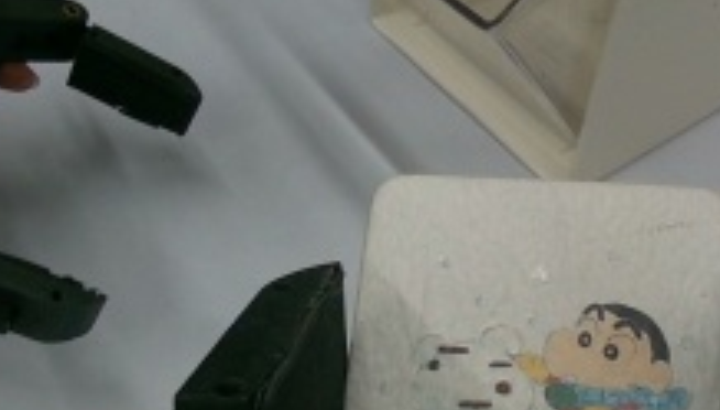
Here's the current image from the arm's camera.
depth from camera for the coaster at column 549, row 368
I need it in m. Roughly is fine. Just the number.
0.09
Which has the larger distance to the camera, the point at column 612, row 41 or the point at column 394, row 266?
point at column 612, row 41
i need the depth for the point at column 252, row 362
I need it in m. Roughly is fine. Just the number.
0.07
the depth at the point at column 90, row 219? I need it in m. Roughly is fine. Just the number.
0.28
